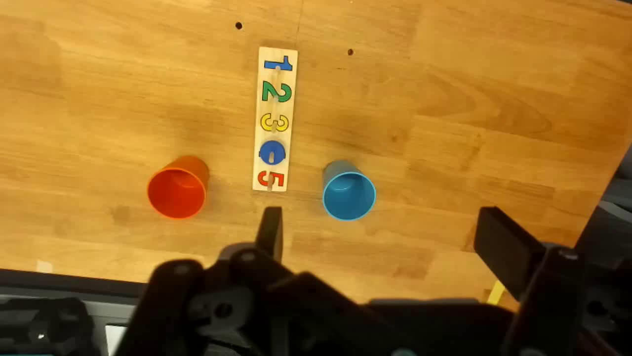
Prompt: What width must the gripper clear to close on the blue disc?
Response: 3.8 centimeters.

